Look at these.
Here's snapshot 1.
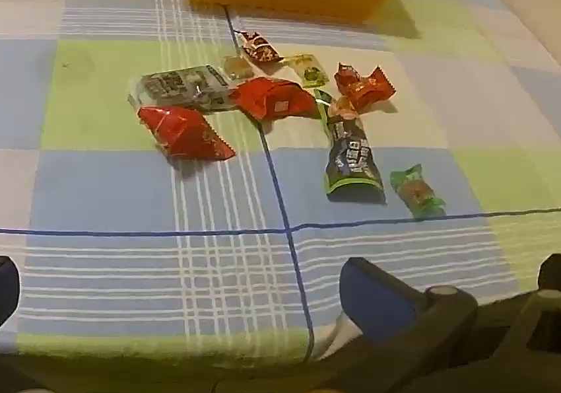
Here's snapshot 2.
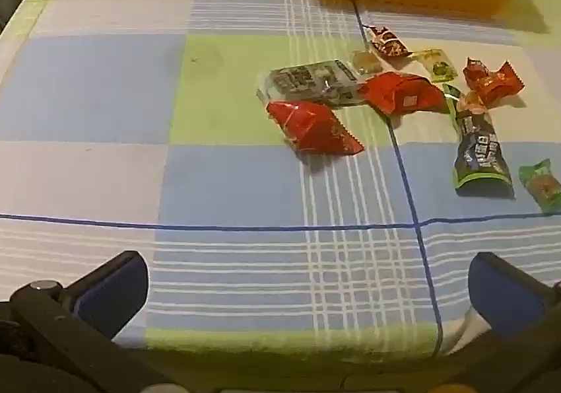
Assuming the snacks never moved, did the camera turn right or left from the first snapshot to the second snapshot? left
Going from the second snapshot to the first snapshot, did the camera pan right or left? right
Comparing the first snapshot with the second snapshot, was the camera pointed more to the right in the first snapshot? yes
